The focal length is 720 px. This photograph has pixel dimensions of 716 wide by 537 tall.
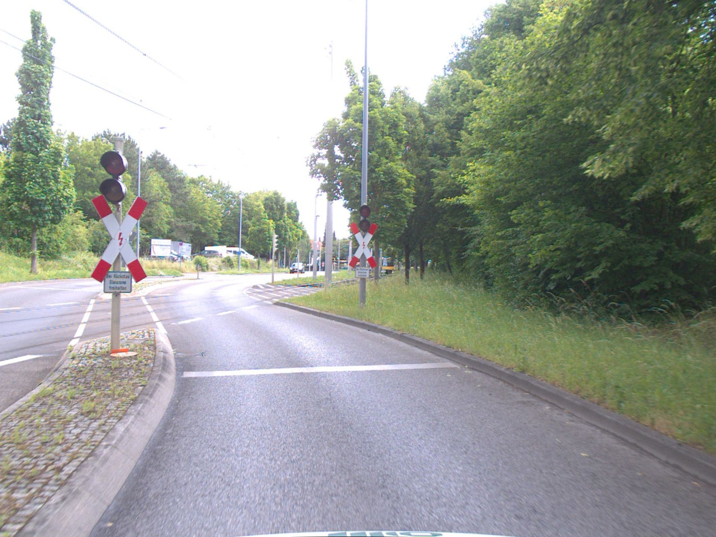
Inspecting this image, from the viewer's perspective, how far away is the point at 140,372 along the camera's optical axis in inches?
361

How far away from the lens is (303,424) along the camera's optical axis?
689cm

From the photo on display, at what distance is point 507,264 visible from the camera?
2199cm

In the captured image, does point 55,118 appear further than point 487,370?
Yes

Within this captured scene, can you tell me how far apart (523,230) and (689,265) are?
6.05 m

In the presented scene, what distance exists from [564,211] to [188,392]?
1042cm

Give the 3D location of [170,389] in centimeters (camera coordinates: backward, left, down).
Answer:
(-836, 218, 134)

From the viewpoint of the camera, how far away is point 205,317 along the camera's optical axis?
19989mm

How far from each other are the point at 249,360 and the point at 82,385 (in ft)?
11.7

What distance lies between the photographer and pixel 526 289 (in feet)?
70.7

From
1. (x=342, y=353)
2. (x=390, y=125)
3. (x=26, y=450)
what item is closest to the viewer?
(x=26, y=450)

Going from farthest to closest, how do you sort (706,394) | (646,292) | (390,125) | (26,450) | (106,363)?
1. (390,125)
2. (646,292)
3. (106,363)
4. (706,394)
5. (26,450)

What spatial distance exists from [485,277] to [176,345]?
17651 millimetres

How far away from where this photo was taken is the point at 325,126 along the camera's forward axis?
1099 inches

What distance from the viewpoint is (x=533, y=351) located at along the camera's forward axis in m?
11.0

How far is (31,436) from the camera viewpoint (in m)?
5.63

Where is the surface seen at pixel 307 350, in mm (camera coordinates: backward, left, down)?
(-12758, 892, 1372)

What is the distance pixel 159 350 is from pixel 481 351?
4998 millimetres

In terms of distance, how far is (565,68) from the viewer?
823cm

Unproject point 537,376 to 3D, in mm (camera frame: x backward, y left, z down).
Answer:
(-8846, -2190, 1249)

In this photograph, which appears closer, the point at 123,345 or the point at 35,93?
the point at 123,345

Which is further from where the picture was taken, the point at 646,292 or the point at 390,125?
the point at 390,125

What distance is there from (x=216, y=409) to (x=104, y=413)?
1.42 m
